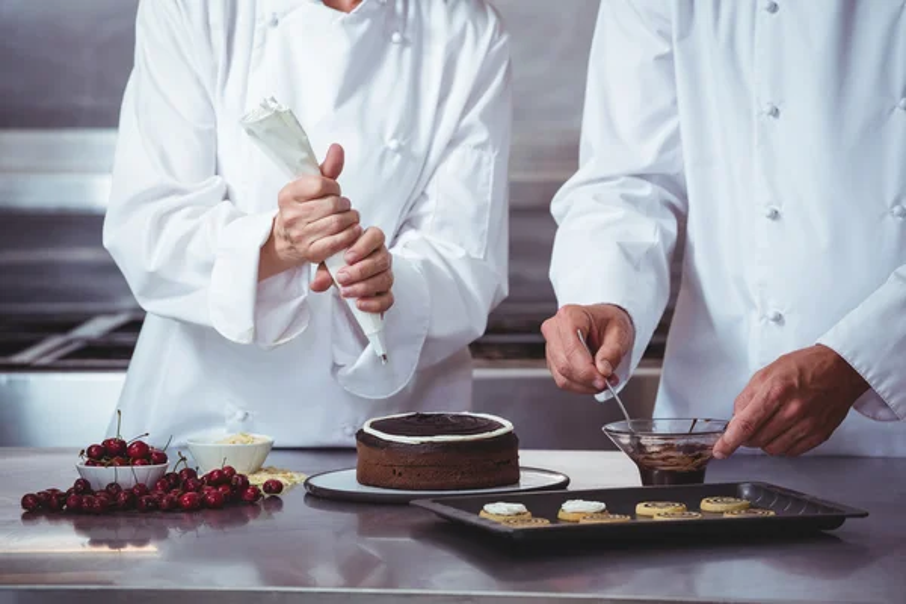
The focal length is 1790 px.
Prompt: larger object among the black rectangular tray located at <644, 527> and the piping bag located at <304, 163>?
Response: The black rectangular tray.

Prompt: How long is the chocolate cake located at <437, 452> from one end to the other? A rough figure will do. Spell it out.
Response: Seventeen centimetres.

Prompt: The piping bag located at <304, 163> is how far from the camera? A rough figure will do. Spell it out.
Response: Two hundred twelve centimetres.

